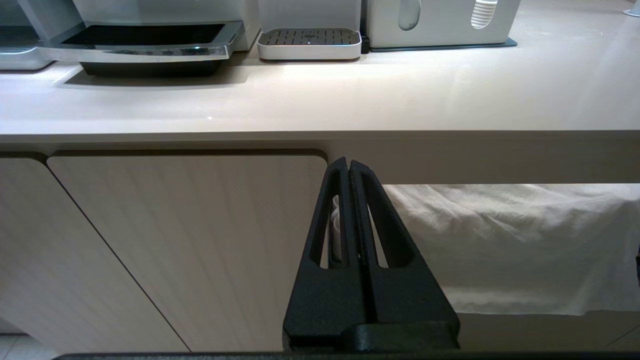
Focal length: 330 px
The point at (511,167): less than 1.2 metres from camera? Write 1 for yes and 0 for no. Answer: 1
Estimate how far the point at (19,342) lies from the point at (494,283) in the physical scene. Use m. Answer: 1.536
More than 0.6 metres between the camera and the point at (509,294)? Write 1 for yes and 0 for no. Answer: 1
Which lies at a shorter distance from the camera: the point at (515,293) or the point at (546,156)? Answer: point at (546,156)
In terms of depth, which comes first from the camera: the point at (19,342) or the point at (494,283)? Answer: point at (494,283)
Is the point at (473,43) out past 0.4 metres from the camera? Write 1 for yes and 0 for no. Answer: 1
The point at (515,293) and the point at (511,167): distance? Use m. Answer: 0.462
